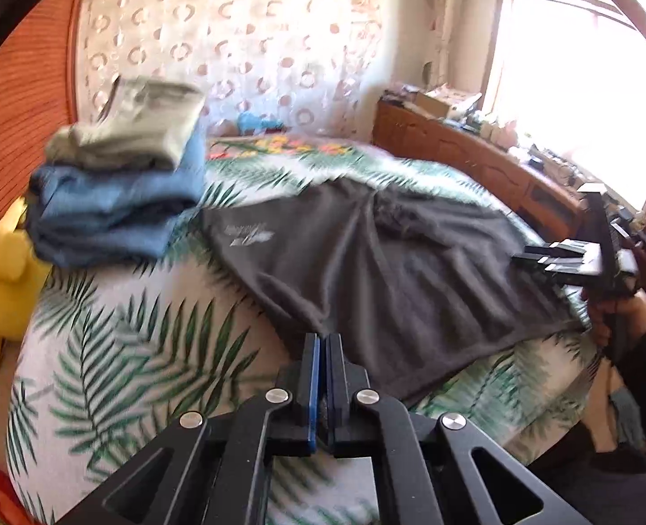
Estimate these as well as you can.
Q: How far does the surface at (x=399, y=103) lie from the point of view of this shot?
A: 1879 millimeters
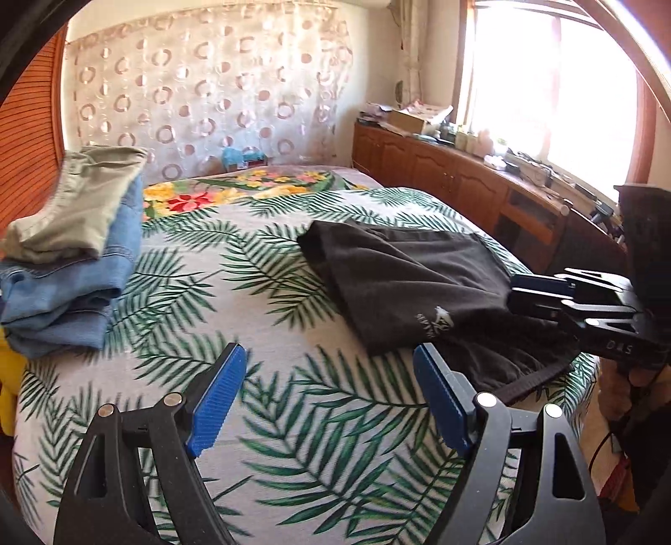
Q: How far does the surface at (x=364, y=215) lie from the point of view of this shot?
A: 381 millimeters
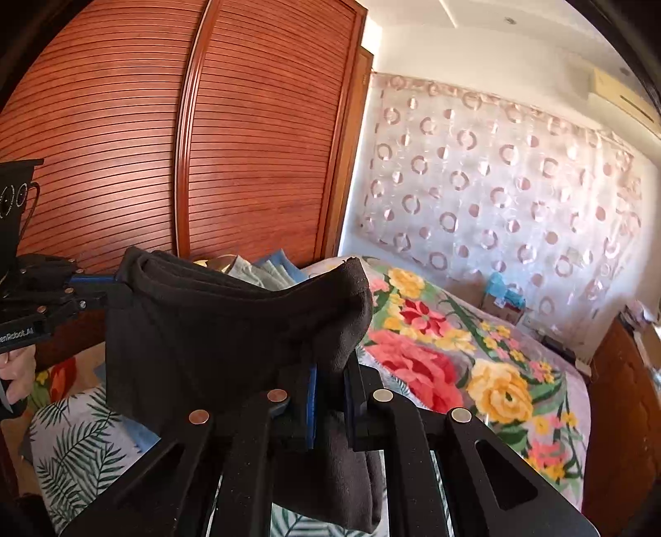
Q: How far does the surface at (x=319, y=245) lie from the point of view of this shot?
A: 1338 millimeters
